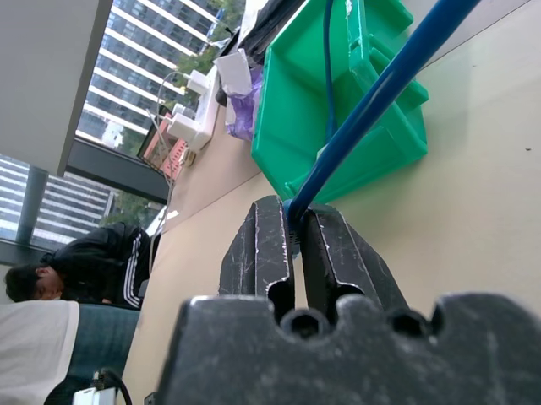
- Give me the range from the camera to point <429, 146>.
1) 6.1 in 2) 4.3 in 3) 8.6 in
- 3
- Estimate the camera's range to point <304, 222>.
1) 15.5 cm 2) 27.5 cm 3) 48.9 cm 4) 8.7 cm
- 4
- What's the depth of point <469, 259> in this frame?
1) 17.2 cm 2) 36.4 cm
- 1
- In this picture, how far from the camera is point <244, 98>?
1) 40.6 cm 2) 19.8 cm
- 1
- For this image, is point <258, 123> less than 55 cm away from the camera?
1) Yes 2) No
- 1
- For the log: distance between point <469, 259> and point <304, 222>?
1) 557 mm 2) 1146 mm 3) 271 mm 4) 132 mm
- 4
